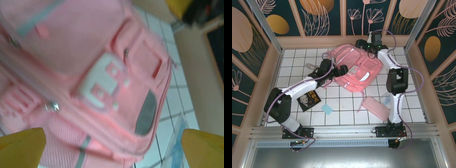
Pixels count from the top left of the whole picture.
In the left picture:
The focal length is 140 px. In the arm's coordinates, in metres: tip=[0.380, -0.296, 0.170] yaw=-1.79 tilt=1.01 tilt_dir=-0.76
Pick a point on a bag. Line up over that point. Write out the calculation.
Bag: at (104, 69)
Where the gripper would land: (52, 135)
Gap right in the picture ≈ 0.060 m
Gap up in the picture ≈ 0.106 m
Picture right, in the arm's axes = (cos(yaw), sin(yaw)) = (cos(-1.79), sin(-1.79)) = (-0.217, -0.976)
Picture up, in the arm's axes = (-sin(yaw), cos(yaw)) = (0.976, -0.217)
Move = gap right · picture right + gap up · picture up = 0.060 · (-0.217, -0.976) + 0.106 · (0.976, -0.217) = (0.090, -0.082) m
Goal = tip + move = (0.380, -0.296) + (0.090, -0.082) = (0.470, -0.378) m
Length of the move = √(0.090² + (-0.082)²) = 0.122 m
Lined up before the move (within 0.02 m)? 0.122 ≥ 0.02, so no
